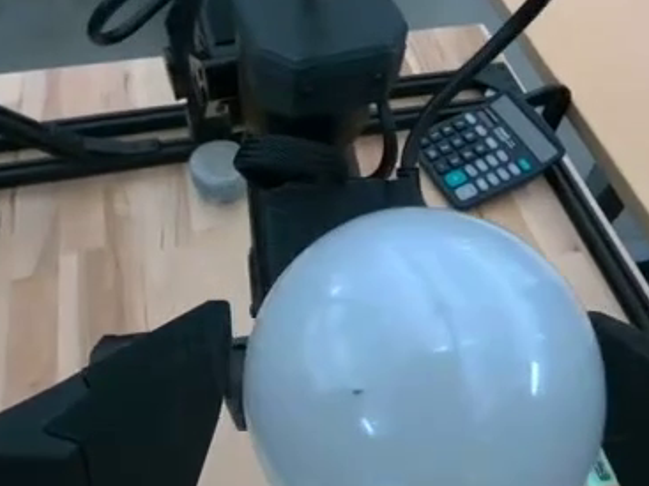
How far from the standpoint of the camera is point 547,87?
68.7 cm

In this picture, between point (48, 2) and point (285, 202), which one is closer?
point (285, 202)

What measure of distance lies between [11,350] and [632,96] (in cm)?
75.9

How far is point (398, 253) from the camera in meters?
0.096

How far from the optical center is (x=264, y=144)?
21.1 centimetres

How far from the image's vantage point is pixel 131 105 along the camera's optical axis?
27.15 inches

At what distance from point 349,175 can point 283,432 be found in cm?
13.7

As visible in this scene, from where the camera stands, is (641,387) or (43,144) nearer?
(641,387)

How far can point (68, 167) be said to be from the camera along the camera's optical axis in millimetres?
616

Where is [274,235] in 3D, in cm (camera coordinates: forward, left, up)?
(20.8, 1.8, 0.3)

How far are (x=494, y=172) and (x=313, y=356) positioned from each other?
57.4 centimetres

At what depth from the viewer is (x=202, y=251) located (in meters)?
0.580

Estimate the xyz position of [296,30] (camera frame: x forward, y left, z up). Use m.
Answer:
(0.187, 0.009, 0.070)

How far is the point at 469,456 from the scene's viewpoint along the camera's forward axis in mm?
82

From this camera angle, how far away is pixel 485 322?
8.7 centimetres

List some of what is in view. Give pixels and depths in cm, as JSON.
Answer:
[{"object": "lightbulb", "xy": [421, 372], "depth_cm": 8.5}]

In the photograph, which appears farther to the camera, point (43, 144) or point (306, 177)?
point (43, 144)
